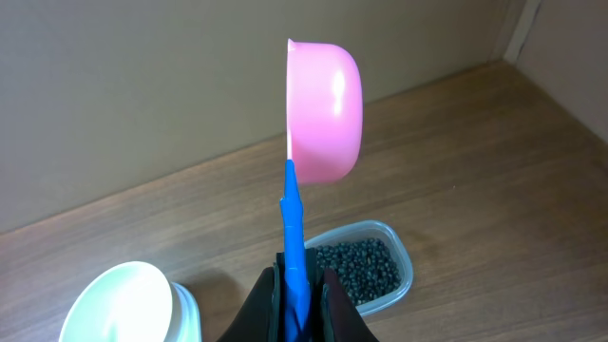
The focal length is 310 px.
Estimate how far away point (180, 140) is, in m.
0.629
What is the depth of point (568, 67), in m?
0.552
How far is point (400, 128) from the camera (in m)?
0.630
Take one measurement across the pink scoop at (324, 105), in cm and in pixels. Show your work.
Physical size: about 6.6 cm
Endpoints: (324, 44), (324, 181)
Apparent size = 181 - 44 = 137 px
